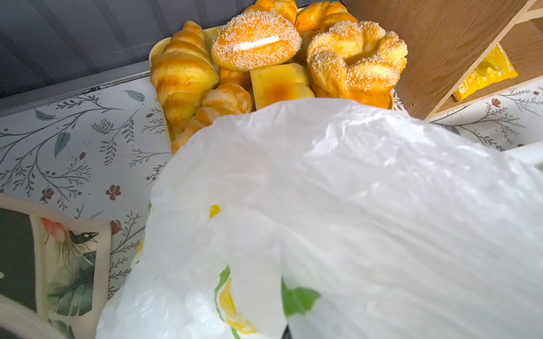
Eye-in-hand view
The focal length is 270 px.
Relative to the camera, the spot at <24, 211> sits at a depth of 24.0 cm.
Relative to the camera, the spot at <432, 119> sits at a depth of 36.5 cm.
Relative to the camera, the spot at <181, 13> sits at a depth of 39.8 cm.
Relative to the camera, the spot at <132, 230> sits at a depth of 32.6 cm.
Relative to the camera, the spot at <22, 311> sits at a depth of 17.5 cm.
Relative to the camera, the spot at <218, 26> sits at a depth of 43.1 cm.
